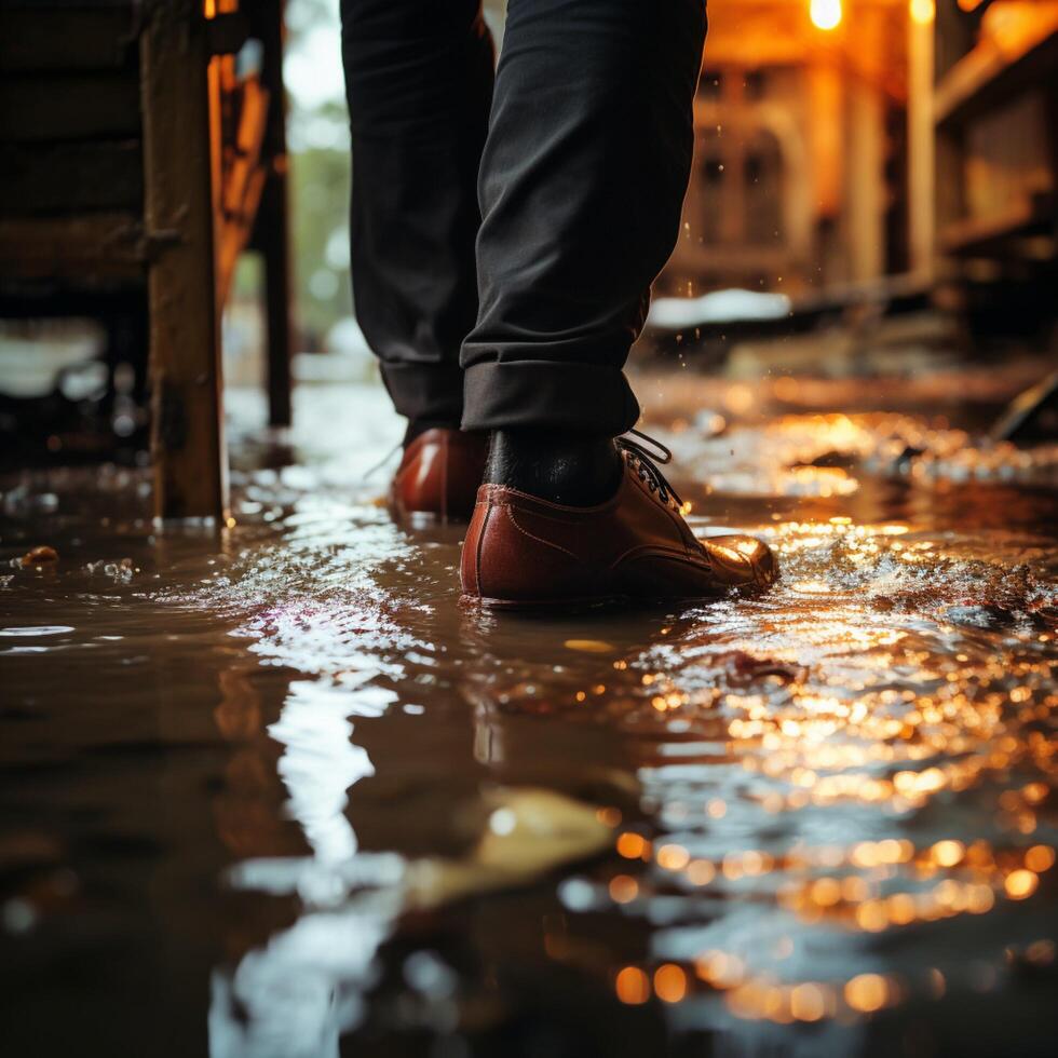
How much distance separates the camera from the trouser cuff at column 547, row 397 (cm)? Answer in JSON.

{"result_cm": 155}

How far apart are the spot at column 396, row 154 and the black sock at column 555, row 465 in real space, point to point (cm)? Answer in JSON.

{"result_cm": 70}

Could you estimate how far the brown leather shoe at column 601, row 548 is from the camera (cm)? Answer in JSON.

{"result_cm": 160}

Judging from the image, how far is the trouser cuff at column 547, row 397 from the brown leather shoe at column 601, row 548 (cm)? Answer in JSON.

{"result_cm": 14}

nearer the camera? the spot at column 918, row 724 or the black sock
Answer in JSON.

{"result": "spot at column 918, row 724"}

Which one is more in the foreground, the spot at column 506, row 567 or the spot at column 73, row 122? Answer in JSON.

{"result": "spot at column 506, row 567"}

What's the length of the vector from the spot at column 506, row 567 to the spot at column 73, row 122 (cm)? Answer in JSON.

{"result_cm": 90}

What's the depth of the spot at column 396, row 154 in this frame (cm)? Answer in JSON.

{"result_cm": 216}

